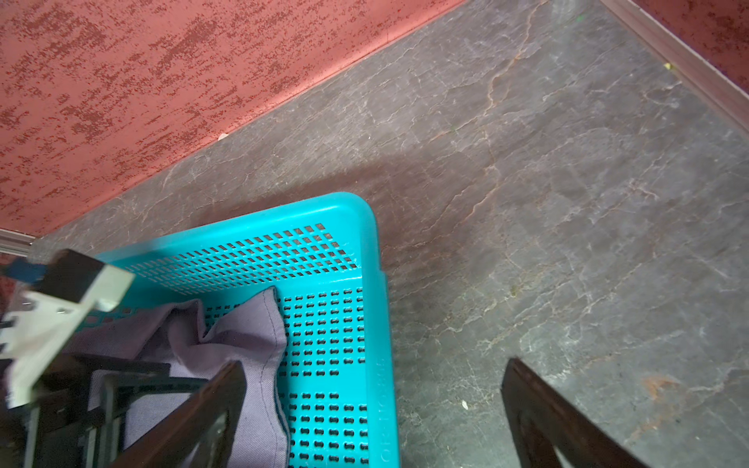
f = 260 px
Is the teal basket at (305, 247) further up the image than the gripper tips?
yep
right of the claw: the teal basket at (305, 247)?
nope
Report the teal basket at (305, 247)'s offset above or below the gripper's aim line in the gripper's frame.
3.8 cm down
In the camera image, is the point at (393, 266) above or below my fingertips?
above
